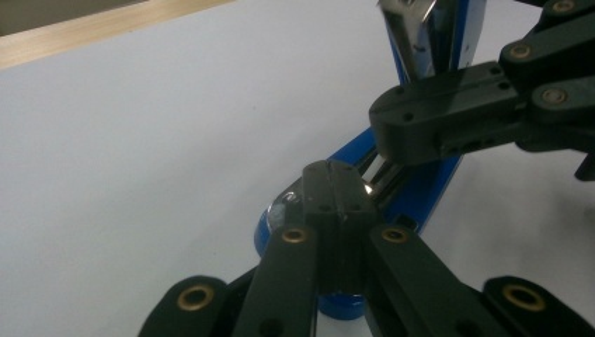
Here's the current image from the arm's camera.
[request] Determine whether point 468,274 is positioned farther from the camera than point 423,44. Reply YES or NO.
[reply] YES.
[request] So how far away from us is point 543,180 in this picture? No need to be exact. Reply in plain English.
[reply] About 7 inches from the camera.
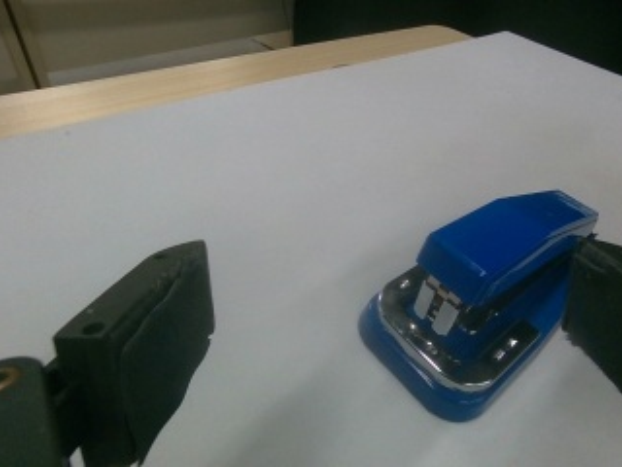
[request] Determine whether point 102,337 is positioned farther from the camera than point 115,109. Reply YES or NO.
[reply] NO.
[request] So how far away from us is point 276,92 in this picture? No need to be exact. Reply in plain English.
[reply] About 13 inches from the camera.
